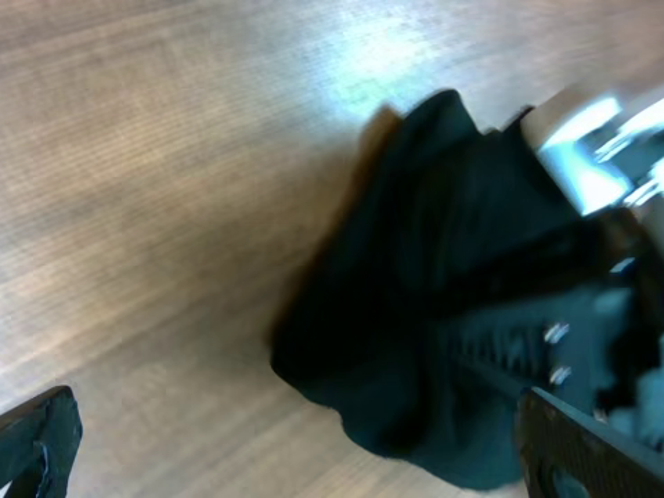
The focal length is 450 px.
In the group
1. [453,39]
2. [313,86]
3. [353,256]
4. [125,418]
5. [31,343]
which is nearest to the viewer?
[31,343]

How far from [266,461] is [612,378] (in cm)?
15.6

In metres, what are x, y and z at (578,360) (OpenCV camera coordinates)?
(0.090, 0.041, 0.169)

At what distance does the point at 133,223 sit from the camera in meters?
0.171

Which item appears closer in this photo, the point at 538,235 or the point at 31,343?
the point at 31,343

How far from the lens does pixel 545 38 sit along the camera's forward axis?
0.291 metres

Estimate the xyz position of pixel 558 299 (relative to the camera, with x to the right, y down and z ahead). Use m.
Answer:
(0.080, 0.018, 0.166)

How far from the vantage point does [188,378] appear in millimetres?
193

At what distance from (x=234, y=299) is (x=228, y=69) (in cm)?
9.8

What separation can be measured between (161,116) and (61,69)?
3.7 cm

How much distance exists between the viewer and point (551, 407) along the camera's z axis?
85 mm

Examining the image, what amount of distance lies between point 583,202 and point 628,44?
25.2 centimetres

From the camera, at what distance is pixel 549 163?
172 mm

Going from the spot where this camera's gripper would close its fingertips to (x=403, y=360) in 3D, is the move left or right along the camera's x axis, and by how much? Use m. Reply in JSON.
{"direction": "right", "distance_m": 0.039}

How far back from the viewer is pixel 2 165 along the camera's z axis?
0.145 metres

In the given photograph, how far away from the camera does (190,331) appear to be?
0.190 m

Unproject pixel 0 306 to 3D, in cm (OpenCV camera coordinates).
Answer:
(-11.8, 2.0, 15.0)

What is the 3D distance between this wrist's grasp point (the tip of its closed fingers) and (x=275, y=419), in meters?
0.138

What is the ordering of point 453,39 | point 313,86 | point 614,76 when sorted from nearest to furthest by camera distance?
point 313,86
point 453,39
point 614,76

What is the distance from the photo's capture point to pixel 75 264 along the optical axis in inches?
6.36

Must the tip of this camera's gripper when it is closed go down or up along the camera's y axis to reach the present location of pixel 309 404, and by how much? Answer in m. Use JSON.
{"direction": "down", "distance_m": 0.046}

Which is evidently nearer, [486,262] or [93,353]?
[93,353]

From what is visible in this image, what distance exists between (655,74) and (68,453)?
45.5cm

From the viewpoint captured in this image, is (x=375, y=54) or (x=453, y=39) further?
(x=453, y=39)

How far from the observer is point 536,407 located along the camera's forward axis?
9.0cm

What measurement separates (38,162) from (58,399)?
0.336ft

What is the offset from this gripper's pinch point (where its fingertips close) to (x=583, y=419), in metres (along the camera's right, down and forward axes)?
(0.051, -0.005, -0.016)
